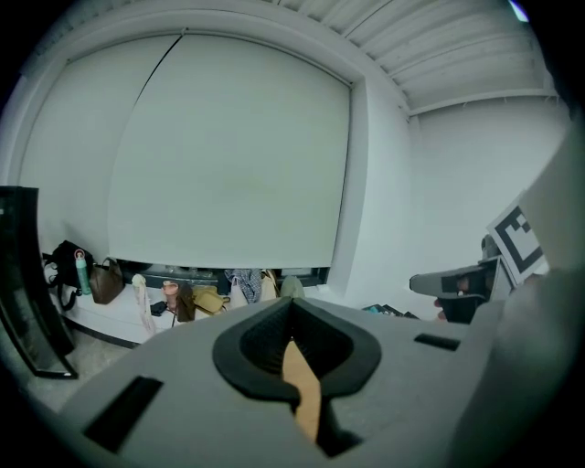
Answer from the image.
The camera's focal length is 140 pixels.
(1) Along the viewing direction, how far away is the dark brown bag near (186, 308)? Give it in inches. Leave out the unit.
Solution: 22.3
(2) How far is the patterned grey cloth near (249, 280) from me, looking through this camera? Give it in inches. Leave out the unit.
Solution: 30.1
